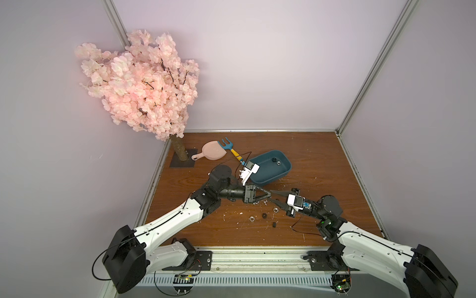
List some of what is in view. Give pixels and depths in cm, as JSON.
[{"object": "blue yellow toy rake", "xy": [227, 145], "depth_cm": 114.8}, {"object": "dark square tree base", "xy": [190, 162], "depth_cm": 107.3}, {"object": "pink plastic dustpan", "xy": [211, 150], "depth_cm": 113.5}]
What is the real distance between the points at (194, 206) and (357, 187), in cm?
86.8
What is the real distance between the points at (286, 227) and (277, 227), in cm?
4.1
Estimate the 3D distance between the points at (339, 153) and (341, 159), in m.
0.045
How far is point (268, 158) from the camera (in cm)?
107.1
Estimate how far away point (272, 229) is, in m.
0.832
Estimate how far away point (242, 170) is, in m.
0.657
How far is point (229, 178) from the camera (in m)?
0.587
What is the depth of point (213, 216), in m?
0.875
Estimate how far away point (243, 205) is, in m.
0.904
